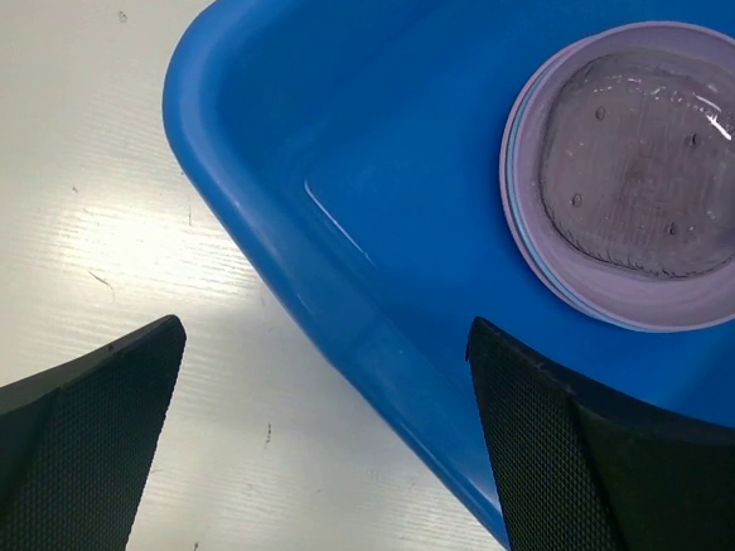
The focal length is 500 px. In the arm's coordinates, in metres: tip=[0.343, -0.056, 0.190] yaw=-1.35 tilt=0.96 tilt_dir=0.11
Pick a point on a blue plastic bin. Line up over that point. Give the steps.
Blue plastic bin: pixel (338, 95)
Going straight down, the gripper lands at: (312, 322)
Gap right in the image ≈ 0.027 m
Gap up in the image ≈ 0.142 m
Image right, in the arm's axes = (cos(yaw), sin(yaw)) = (cos(-1.35), sin(-1.35)) = (0.219, -0.976)
Image up, in the arm's axes = (-sin(yaw), cos(yaw)) = (0.976, 0.219)
Move = gap right × image right + gap up × image up = 0.027 × (0.219, -0.976) + 0.142 × (0.976, 0.219) = (0.145, 0.005) m
Goal = tip + move = (0.343, -0.056) + (0.145, 0.005) = (0.488, -0.051) m
Distance to move = √(0.145² + 0.005²) = 0.145 m
Lined up to begin with (within 0.02 m)? 0.145 ≥ 0.02, so no
